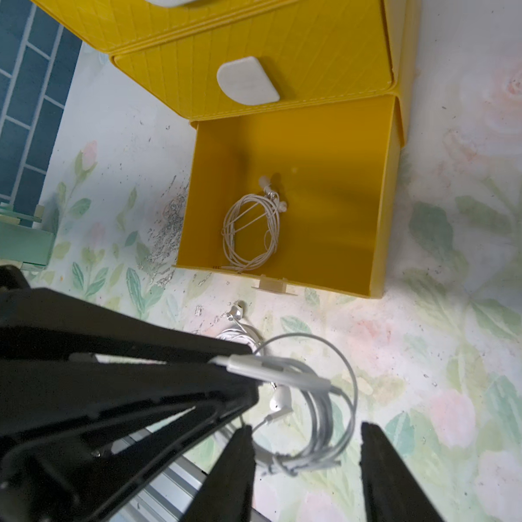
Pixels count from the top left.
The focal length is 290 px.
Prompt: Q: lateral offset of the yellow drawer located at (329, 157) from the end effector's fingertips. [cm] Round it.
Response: 3 cm right

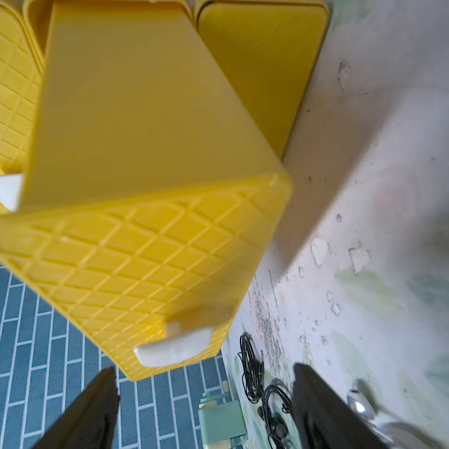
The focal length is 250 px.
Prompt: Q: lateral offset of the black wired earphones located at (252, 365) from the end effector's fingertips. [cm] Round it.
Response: 7 cm right

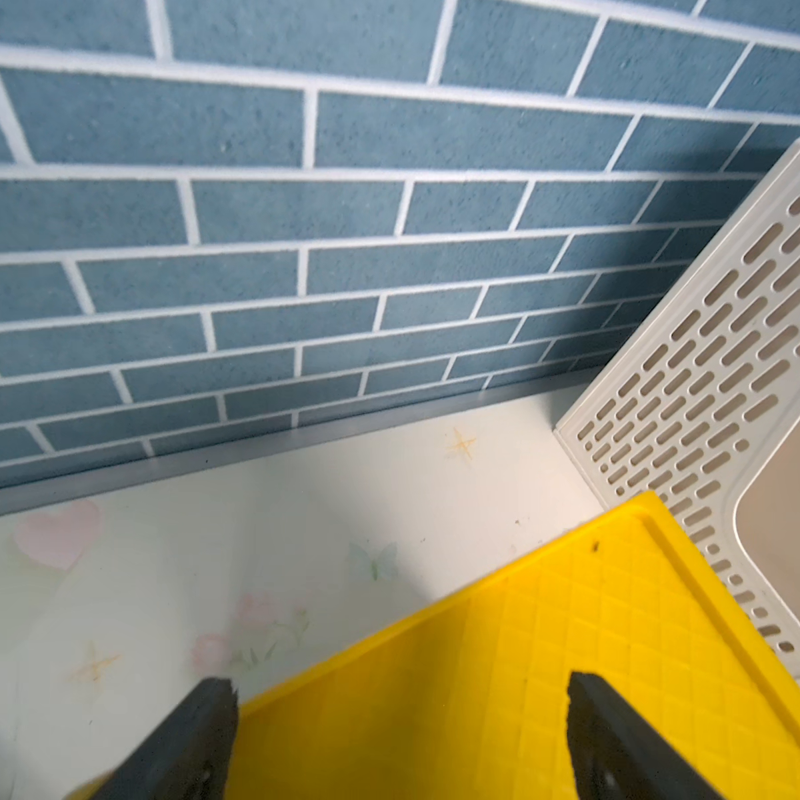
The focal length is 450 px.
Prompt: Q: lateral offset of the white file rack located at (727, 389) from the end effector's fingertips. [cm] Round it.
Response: 24 cm right

